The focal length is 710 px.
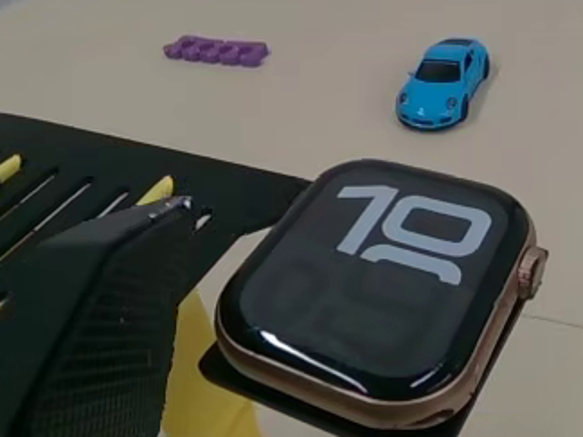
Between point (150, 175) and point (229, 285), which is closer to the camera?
point (229, 285)

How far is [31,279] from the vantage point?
75 millimetres

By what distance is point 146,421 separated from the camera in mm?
87

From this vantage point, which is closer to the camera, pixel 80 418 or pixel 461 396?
pixel 80 418

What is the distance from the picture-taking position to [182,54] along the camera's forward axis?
1.957 ft

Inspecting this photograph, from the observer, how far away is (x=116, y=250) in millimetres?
78

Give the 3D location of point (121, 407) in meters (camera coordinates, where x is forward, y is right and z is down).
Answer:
(0.080, -0.018, 0.020)

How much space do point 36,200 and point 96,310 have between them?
78 millimetres

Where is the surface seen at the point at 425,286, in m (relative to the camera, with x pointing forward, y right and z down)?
(0.100, 0.019, 0.010)

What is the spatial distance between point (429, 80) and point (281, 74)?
5.10 inches

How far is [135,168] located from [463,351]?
0.271 ft

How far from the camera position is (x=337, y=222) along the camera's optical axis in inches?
4.45

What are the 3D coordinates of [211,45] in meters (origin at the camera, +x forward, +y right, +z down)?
(0.596, -0.066, -0.146)

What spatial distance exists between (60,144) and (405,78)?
1.247ft

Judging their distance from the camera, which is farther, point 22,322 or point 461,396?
point 461,396

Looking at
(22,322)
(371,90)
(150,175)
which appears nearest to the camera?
(22,322)

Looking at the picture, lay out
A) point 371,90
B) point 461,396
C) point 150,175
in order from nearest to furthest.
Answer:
point 461,396, point 150,175, point 371,90

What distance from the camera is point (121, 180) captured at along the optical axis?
0.476 feet

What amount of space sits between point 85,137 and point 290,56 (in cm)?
42.2

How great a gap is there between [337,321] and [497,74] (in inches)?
16.83

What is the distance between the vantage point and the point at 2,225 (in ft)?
0.457

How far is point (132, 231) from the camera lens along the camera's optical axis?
0.084m

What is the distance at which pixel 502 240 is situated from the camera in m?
0.103
